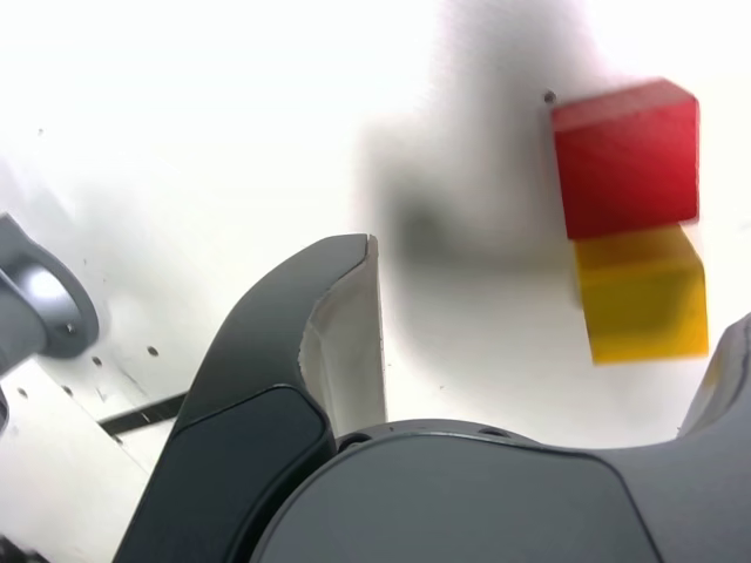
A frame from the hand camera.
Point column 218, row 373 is 153mm above the table.
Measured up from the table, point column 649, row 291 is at 41mm.
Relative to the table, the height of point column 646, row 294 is 41mm.
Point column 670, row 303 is 41mm above the table.
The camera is 201mm above the table.
